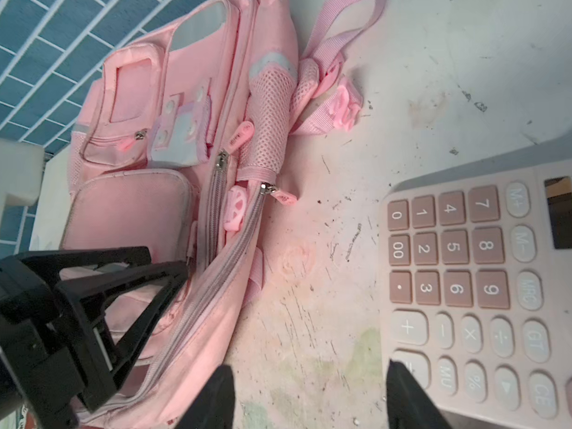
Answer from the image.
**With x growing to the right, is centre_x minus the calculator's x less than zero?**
Yes

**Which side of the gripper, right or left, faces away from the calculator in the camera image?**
Left

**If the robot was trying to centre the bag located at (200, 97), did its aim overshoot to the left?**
No

